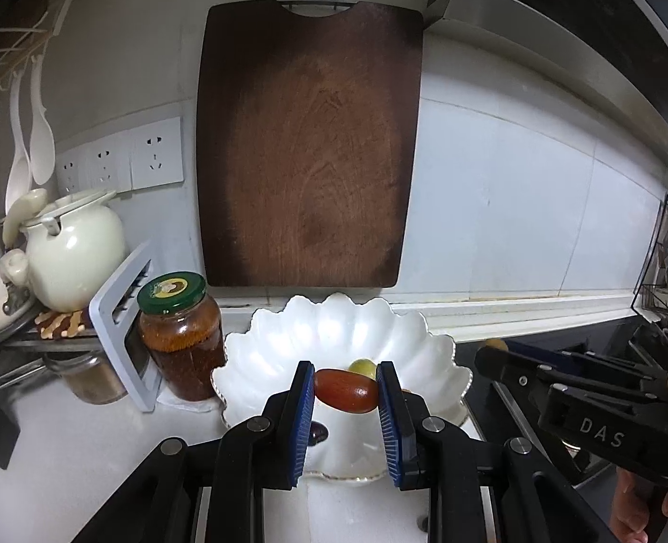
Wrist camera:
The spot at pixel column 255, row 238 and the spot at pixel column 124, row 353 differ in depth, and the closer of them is the spot at pixel column 124, row 353.
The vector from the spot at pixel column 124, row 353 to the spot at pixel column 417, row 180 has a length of 42.0 centimetres.
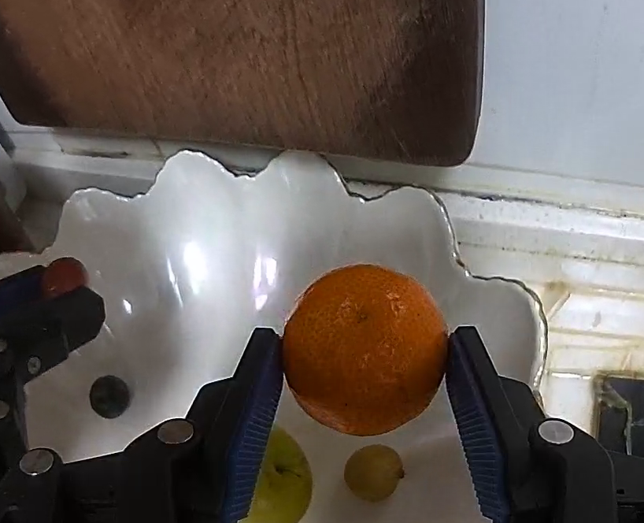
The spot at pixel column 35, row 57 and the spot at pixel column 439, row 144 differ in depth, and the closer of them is the spot at pixel column 439, row 144.
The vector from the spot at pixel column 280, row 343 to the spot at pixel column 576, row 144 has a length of 14.4 centimetres.
